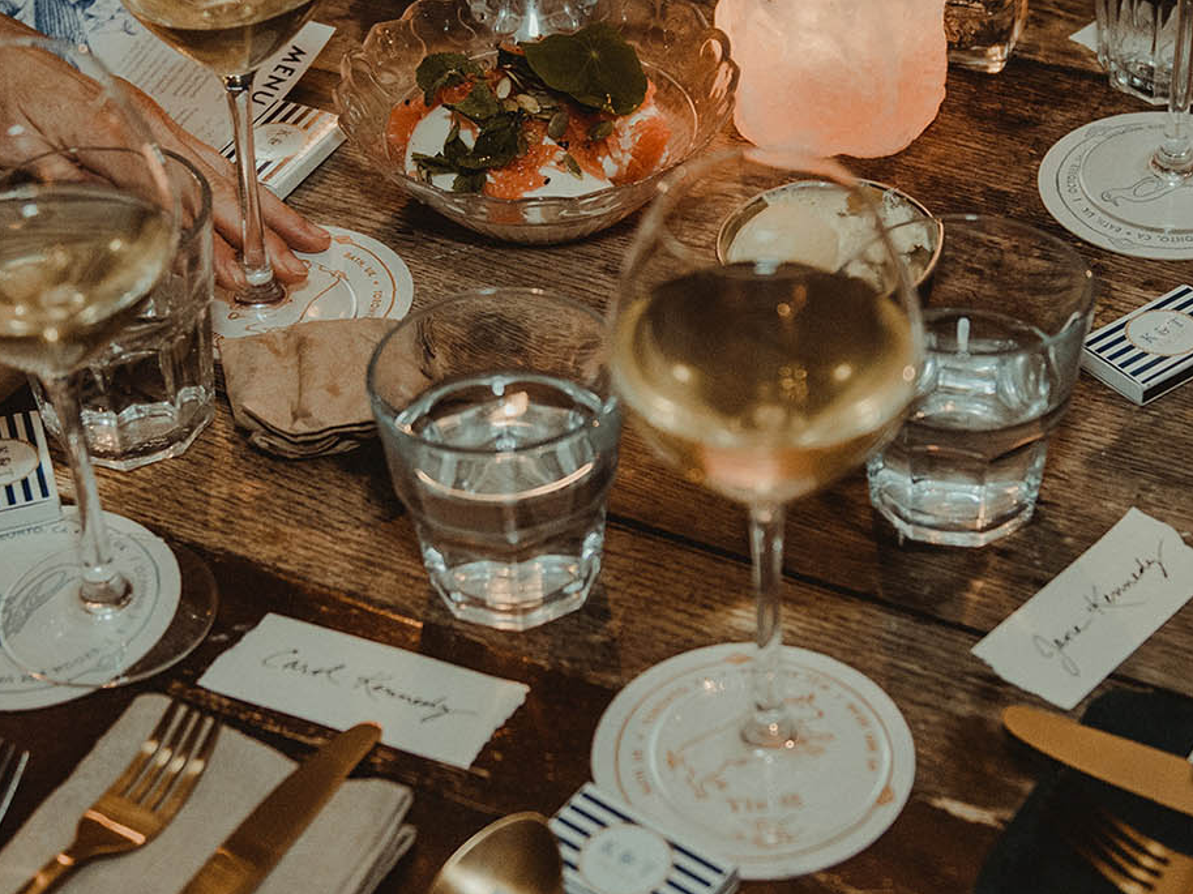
Input: How far are the spot at pixel (492, 435) and the wine glass at (761, 443) from each other?
Output: About 6.2 in.
Input: So how far away from us is the wine glass at (761, 443) in this picture?
Output: Somewhere near 27.4 in.
Input: Of the spot at pixel (893, 67) and the spot at pixel (932, 576), which has the smaller depth?
Output: The nearer one is the spot at pixel (932, 576).
Input: distance camera the spot at pixel (492, 435)
Output: 32.8 in.
Input: Quick one: depth of the spot at pixel (42, 731)?
Output: Roughly 31.3 in.
